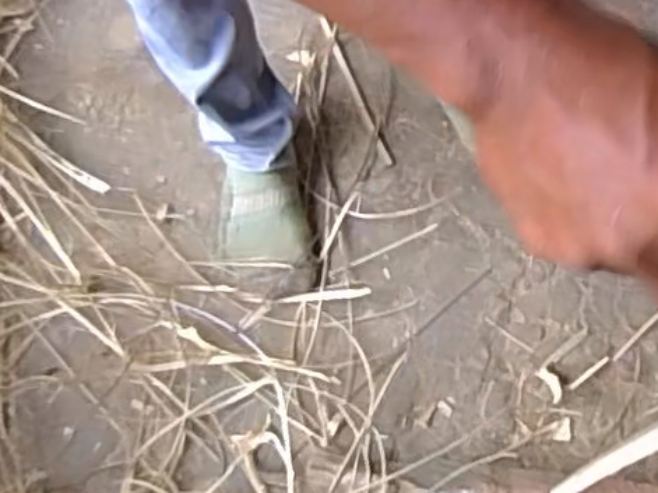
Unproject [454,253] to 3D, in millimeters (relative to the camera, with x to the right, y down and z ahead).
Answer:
(142, 7, 954)

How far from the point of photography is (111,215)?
3.233ft

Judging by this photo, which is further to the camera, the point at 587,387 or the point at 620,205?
the point at 587,387

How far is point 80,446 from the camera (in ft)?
3.023

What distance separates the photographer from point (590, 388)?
2.927 ft

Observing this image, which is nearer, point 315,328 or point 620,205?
point 620,205

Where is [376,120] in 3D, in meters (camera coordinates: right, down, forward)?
(0.057, -0.149, 1.007)

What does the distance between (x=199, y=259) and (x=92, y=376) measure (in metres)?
0.161

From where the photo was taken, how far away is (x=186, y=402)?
90.7 centimetres

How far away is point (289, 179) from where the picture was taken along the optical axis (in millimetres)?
965

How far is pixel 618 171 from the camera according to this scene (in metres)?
0.277

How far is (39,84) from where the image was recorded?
1.055m

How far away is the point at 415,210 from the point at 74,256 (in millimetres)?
370

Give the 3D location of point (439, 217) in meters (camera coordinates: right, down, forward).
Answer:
(0.126, -0.034, 0.966)

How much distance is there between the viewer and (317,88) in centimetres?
103.3

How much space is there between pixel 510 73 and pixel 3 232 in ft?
2.697

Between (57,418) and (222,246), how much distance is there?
0.239m

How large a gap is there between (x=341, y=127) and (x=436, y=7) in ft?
2.409

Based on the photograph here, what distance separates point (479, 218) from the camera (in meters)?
0.964

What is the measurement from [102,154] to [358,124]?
0.977ft
